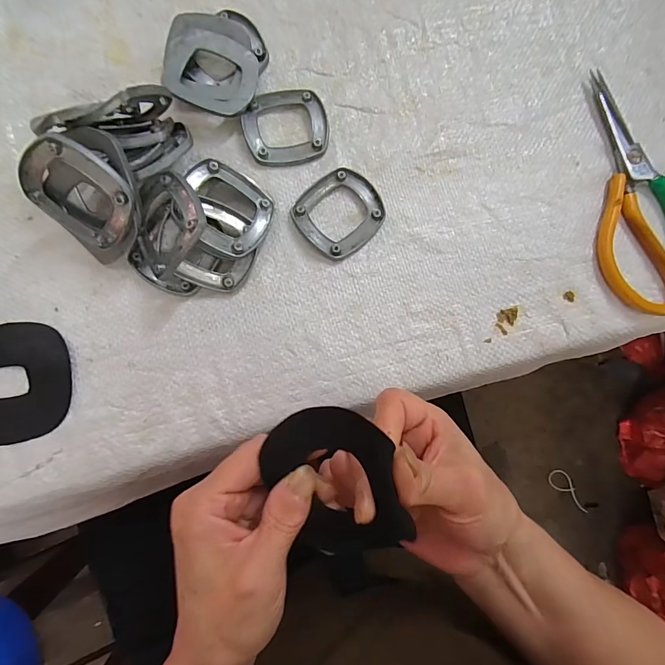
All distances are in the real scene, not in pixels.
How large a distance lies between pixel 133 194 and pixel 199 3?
18.5 centimetres

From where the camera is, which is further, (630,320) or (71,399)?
(630,320)

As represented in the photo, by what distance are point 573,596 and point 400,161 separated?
0.987 feet

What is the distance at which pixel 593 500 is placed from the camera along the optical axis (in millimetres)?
995

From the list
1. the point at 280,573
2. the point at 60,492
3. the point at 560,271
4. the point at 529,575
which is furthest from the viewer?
the point at 560,271

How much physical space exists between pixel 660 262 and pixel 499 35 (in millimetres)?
219

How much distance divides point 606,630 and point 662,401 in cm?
104.2

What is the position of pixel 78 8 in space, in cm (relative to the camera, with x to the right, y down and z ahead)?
(-19.1, -24.3, 29.5)

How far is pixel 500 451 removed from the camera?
990 millimetres

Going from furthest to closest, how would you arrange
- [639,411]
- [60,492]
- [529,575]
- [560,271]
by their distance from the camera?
[639,411]
[560,271]
[60,492]
[529,575]

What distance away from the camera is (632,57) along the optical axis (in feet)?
1.067

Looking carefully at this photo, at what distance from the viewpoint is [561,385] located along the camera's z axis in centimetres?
101.6

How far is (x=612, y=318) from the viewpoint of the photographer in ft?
0.961

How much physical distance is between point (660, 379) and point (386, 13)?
3.683ft

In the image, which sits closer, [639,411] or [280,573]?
[280,573]

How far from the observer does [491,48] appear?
0.317 meters

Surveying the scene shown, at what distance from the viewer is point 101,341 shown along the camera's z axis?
26.5cm

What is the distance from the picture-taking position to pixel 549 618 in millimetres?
224

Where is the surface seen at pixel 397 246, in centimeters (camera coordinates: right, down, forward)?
(4.8, -6.3, 29.0)

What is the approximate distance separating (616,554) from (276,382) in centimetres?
112.6

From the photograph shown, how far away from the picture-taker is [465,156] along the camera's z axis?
11.86 inches

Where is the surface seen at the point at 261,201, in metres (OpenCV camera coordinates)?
(-0.049, -0.091, 0.274)
